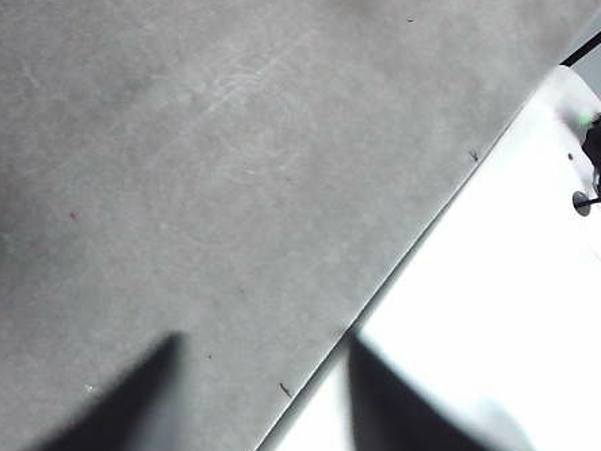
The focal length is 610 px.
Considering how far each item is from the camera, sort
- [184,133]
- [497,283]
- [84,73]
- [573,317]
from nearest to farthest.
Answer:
[84,73] < [184,133] < [497,283] < [573,317]

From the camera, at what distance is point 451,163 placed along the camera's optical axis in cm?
42.9

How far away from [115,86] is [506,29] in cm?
32.4

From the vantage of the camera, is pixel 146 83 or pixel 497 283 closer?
pixel 146 83

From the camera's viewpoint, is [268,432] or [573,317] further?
[573,317]

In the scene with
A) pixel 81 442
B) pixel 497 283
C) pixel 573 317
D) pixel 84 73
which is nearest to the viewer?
pixel 81 442

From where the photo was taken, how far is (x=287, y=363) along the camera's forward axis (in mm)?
334

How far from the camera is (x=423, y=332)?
0.384 metres

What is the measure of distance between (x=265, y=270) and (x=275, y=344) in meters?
0.040

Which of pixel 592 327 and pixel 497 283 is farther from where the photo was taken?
pixel 592 327

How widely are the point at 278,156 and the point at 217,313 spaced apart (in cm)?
10.0

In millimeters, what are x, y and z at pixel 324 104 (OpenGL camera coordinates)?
(15, 76, -386)

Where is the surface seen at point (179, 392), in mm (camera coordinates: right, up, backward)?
(-21, -28, -105)

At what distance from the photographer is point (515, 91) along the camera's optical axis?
0.480 meters

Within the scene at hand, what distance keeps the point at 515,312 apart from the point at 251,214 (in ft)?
0.654

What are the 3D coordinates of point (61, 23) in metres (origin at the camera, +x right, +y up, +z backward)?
(-0.125, 0.105, -0.312)

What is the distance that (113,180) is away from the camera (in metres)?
0.307

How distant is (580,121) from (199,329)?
37.0cm

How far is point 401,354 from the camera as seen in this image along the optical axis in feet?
1.222

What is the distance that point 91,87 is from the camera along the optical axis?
1.025ft

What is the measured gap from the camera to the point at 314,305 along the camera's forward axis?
0.350m

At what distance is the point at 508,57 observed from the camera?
0.485 metres

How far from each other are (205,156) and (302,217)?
0.068 m
